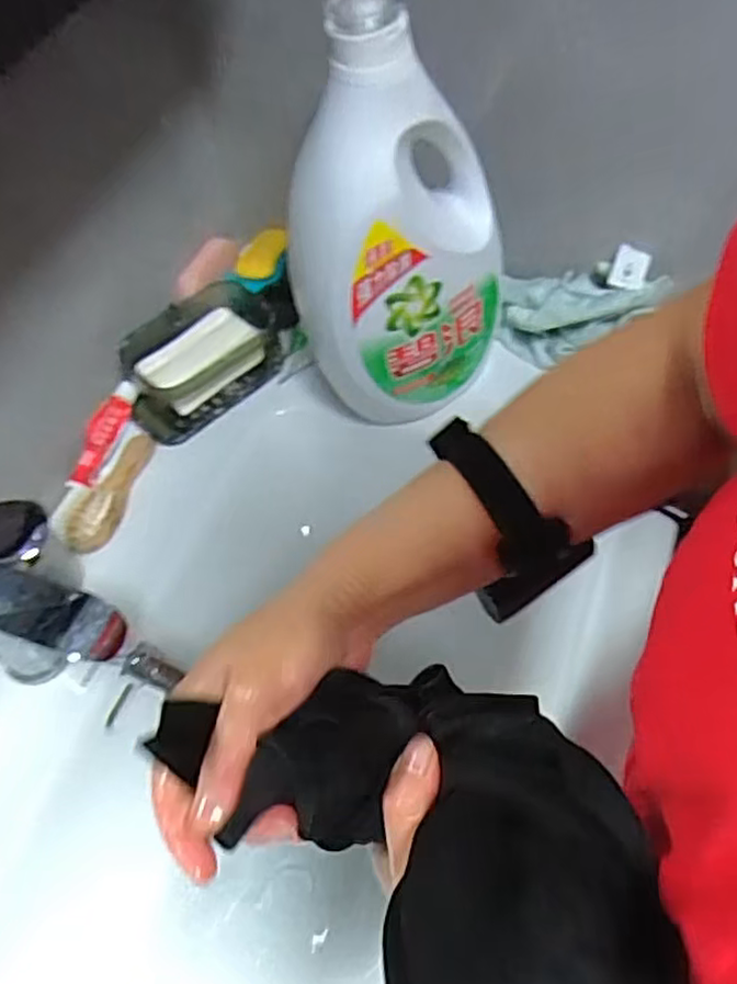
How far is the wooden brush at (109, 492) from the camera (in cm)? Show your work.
Edges: (147, 436), (70, 552)
True span parallel to the image plane ~ 12.1 cm
Span in the image = sqrt((147 - 70)**2 + (552 - 436)**2) = 139 px
Focal length ~ 730 px
Distance from the camera = focal length * true span / span in the image = 730 * 12.1 / 139 = 63.5 cm
